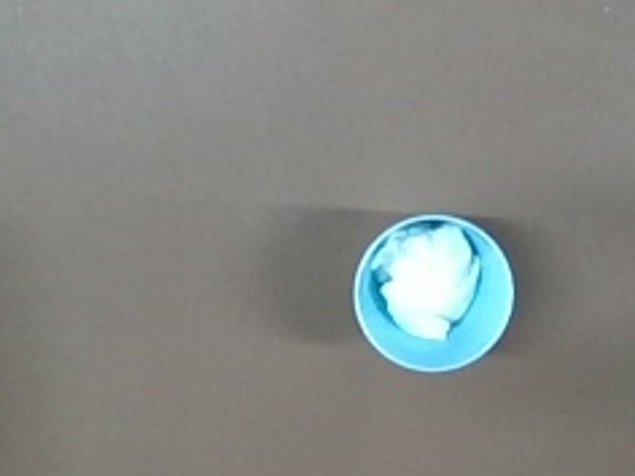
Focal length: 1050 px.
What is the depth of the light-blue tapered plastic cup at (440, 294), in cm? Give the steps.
True size ≈ 8.1 cm
Opposite edges: (353, 294), (512, 294)
Size in pixels = 512 − 353 = 159 px
Depth = focal length × true size / size in pixels = 1050 × 8.1 / 159 = 53.5 cm
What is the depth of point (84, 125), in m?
0.574
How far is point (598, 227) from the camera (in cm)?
57.9
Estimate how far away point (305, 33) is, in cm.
56.6
